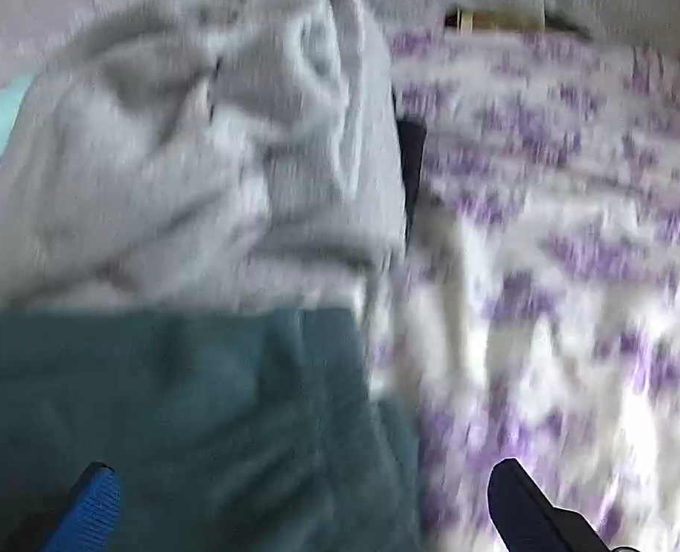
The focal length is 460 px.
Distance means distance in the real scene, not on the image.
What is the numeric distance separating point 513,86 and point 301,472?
0.401 m

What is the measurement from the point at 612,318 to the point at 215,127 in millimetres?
198

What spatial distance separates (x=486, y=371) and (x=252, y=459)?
0.326 ft

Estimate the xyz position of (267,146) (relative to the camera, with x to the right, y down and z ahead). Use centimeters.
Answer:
(-2.6, -4.8, 16.1)

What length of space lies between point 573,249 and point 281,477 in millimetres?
228

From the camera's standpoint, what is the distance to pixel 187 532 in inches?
4.13

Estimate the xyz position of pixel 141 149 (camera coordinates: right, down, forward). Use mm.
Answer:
(-82, -56, 176)

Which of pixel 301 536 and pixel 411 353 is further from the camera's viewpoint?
pixel 411 353

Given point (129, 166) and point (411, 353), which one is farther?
point (411, 353)

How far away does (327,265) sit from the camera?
8.35 inches

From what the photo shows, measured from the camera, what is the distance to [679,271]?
0.234 m

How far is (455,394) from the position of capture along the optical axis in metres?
0.166

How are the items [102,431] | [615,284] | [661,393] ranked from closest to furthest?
[102,431] < [661,393] < [615,284]

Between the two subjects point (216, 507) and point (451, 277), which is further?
point (451, 277)

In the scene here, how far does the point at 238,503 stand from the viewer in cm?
11.2

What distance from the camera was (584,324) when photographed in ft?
0.636

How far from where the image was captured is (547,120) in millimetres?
361

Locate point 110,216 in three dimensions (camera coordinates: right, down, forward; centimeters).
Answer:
(-8.8, -2.5, 16.1)

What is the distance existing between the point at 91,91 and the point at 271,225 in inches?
4.85

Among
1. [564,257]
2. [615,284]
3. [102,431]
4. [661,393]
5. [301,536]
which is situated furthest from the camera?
[564,257]

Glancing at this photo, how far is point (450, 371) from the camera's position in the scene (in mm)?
177

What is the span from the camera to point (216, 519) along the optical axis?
10.8cm

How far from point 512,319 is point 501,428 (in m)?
0.064
